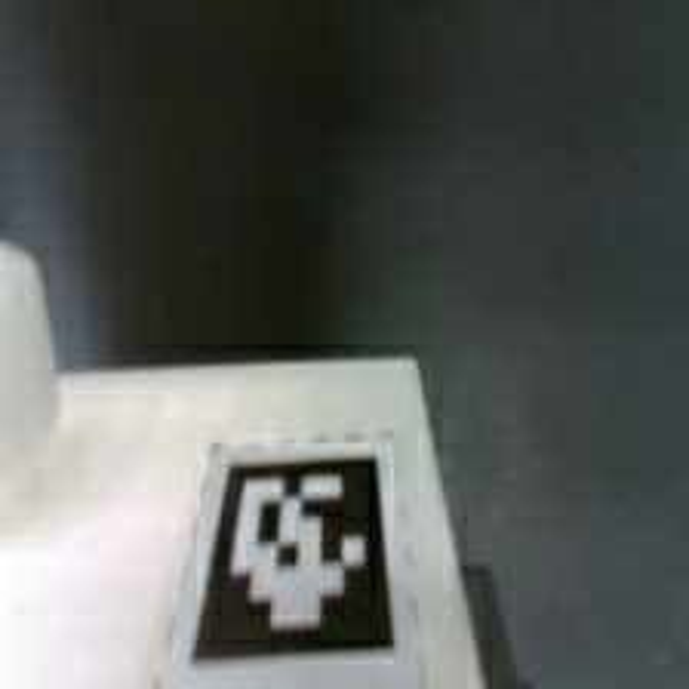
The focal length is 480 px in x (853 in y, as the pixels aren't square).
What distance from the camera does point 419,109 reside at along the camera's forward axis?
118 millimetres

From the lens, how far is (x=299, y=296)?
129mm

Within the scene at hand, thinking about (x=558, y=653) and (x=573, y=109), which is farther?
(x=558, y=653)

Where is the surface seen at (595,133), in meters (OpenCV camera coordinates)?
(0.061, -0.029, 0.122)

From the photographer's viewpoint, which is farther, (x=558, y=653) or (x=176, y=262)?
(x=558, y=653)

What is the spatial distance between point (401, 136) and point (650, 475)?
0.317ft

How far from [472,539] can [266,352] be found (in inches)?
2.82

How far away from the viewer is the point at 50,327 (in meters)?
0.13

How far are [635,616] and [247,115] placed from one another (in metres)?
0.15

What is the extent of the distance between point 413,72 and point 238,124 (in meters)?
0.04

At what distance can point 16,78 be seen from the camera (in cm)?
11.3

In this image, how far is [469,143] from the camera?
121 mm

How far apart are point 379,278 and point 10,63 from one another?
9.2 centimetres

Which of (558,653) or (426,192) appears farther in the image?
(558,653)

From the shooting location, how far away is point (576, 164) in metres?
0.12

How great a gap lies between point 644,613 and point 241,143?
5.92 inches

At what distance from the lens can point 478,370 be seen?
0.14 m

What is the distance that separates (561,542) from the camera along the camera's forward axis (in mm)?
151

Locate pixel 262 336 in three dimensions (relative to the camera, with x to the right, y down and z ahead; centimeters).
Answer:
(-2.3, 0.0, 13.1)

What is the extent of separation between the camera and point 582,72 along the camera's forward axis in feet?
0.39

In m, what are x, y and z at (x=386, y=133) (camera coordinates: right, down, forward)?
(0.009, -0.028, 0.119)
